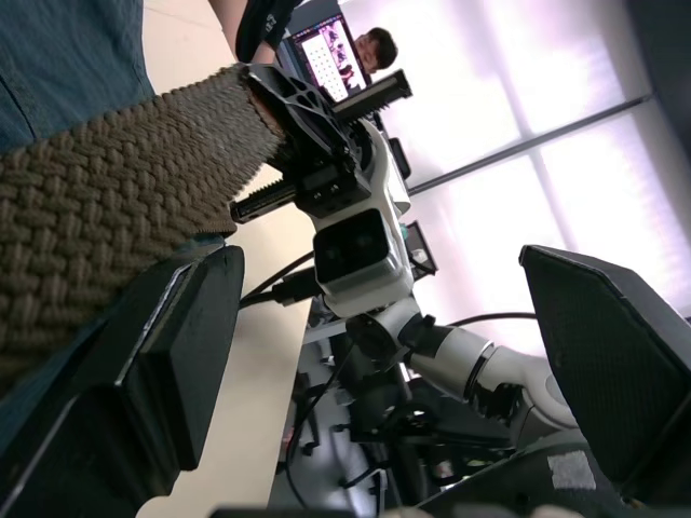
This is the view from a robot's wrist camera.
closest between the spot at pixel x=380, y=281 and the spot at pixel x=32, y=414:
The spot at pixel x=32, y=414.
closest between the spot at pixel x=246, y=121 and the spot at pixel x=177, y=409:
The spot at pixel x=177, y=409.
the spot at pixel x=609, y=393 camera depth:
2.8 inches.
